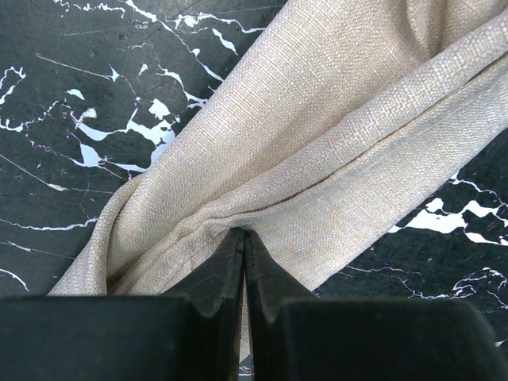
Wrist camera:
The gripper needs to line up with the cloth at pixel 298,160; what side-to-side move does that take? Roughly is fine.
right by 2 centimeters
